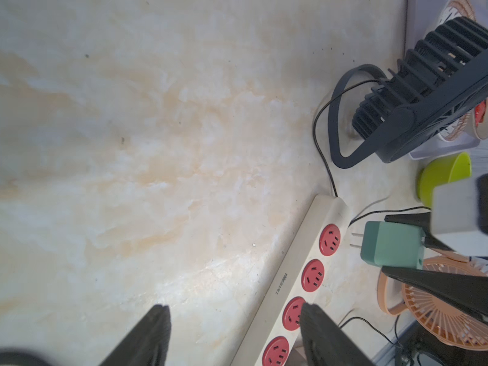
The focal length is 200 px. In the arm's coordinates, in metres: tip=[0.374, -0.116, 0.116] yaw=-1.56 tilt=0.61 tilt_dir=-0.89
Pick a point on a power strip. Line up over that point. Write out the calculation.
Power strip: pixel (272, 333)
Spot straight below the gripper: (173, 240)
Offset right in the image ≈ 0.093 m
Offset up in the image ≈ -0.101 m
Image right, in the arm's axes = (cos(yaw), sin(yaw)) = (cos(-1.56), sin(-1.56)) = (0.011, -1.000)
Image up, in the arm's axes = (-sin(yaw), cos(yaw)) = (1.000, 0.011)
Move = offset right × image right + offset up × image up = 0.093 × (0.011, -1.000) + (-0.101) × (1.000, 0.011) = (-0.100, -0.094) m
Target = tip + move = (0.374, -0.116) + (-0.100, -0.094) = (0.274, -0.210) m
Distance to move = √((-0.100)² + (-0.094)²) = 0.137 m
Lined up before the move (within 0.02 m)? 0.137 ≥ 0.02, so no
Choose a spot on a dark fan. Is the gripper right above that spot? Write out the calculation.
Dark fan: pixel (459, 64)
Spot straight below the gripper: (173, 240)
Offset right in the image ≈ 0.217 m
Offset up in the image ≈ 0.142 m
Image right, in the arm's axes = (cos(yaw), sin(yaw)) = (cos(-1.56), sin(-1.56)) = (0.011, -1.000)
Image up, in the arm's axes = (-sin(yaw), cos(yaw)) = (1.000, 0.011)
Move = offset right × image right + offset up × image up = 0.217 × (0.011, -1.000) + 0.142 × (1.000, 0.011) = (0.144, -0.215) m
Target = tip + move = (0.374, -0.116) + (0.144, -0.215) = (0.518, -0.331) m
Distance to move = √(0.144² + (-0.215)²) = 0.259 m
Lined up (within 0.02 m)? 0.259 ≥ 0.02, so no
